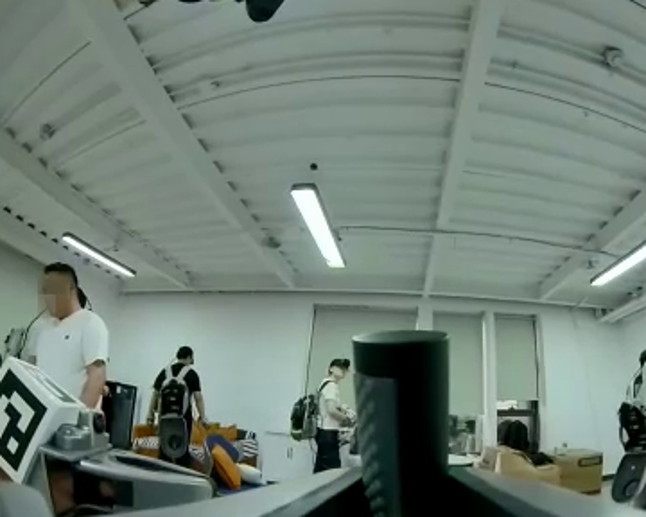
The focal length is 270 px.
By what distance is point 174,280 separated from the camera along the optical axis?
409.2 centimetres

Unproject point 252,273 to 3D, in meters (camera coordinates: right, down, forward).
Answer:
(-1.017, 0.198, 4.074)

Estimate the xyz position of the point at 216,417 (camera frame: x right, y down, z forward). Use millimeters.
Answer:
(-1617, 2075, 3452)

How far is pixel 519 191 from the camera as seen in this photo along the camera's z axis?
182.5cm

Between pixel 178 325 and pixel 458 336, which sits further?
pixel 178 325

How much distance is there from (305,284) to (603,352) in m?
4.456

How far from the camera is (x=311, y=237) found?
3059 mm

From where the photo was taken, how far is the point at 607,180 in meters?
1.378

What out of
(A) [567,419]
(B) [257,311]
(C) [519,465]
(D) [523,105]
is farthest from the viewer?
(B) [257,311]

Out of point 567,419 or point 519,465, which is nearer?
point 519,465

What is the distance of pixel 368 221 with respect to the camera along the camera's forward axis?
2648 millimetres

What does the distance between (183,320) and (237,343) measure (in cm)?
108.6

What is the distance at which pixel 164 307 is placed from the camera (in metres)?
4.487

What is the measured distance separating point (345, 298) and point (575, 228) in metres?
2.945

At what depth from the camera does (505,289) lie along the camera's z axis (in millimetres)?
3039

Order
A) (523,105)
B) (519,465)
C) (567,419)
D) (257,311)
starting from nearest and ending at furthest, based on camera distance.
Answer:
(523,105) → (519,465) → (567,419) → (257,311)

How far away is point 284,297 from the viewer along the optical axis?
4031 mm

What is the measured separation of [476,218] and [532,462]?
2678 mm

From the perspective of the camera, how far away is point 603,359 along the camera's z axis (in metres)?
2.256

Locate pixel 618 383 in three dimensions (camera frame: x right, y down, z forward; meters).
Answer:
(4.009, 1.525, 2.000)

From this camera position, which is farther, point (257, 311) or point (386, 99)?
point (257, 311)

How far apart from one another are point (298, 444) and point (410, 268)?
2.451 metres

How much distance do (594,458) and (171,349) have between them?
6.013 metres
